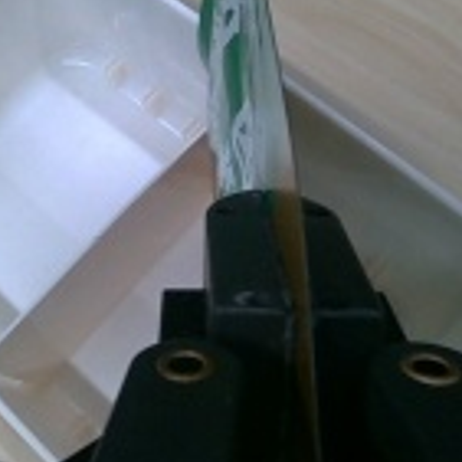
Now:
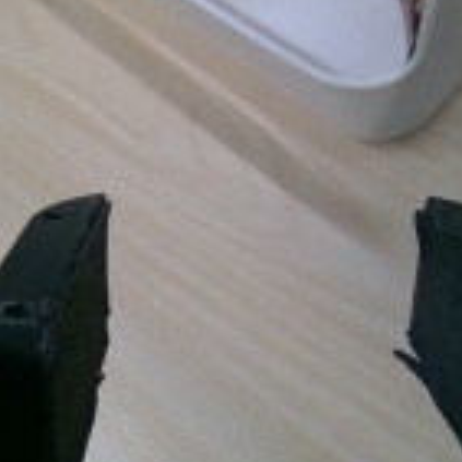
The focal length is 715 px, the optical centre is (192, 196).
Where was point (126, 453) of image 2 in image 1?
out of view
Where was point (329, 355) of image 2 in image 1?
out of view
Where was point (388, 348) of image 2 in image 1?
out of view
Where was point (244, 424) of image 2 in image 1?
out of view
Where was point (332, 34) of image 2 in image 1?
hidden
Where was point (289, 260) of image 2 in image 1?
out of view
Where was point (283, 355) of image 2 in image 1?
out of view
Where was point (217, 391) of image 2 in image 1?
out of view
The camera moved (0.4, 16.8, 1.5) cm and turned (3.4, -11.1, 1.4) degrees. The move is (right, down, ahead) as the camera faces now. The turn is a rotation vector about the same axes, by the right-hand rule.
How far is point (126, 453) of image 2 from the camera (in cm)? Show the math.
Match in image 1: out of view, so can't triangulate
Depth by eye ≈ 22.3 cm
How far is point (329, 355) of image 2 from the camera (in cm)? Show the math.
Match in image 1: out of view, so can't triangulate
Depth by eye ≈ 21.7 cm
